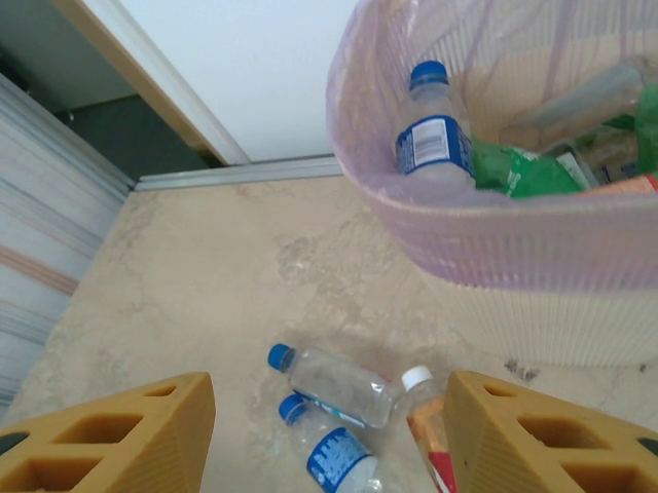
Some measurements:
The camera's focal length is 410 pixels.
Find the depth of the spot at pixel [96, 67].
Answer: 292.5 centimetres
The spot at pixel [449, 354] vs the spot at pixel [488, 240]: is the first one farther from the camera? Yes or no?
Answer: yes
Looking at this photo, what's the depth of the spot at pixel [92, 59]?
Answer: 285.8 centimetres
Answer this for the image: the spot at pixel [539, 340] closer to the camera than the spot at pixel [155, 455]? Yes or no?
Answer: no
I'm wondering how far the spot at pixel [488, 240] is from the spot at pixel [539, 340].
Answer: 18.8 centimetres
